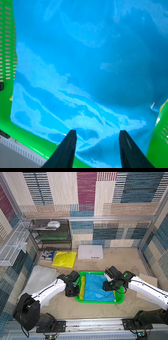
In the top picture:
In a straight line, how far is the blue folded raincoat at (x=96, y=64) from the fingertips (m)? Roughly is fine.
Answer: 0.08 meters
